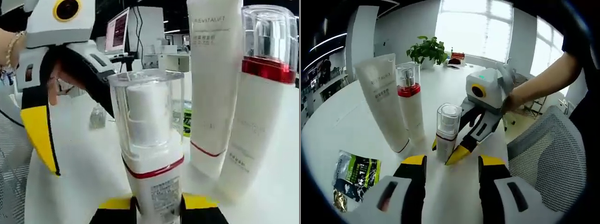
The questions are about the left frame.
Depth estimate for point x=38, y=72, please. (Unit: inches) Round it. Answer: ~4 inches
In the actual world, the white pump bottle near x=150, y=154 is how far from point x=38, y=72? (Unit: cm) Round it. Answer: ~12 centimeters
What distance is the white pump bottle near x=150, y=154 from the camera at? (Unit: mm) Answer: ~62 millimeters
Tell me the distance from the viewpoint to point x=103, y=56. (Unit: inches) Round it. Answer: ~6 inches
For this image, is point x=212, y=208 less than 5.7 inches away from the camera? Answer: yes
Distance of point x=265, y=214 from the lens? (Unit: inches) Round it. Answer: ~3 inches
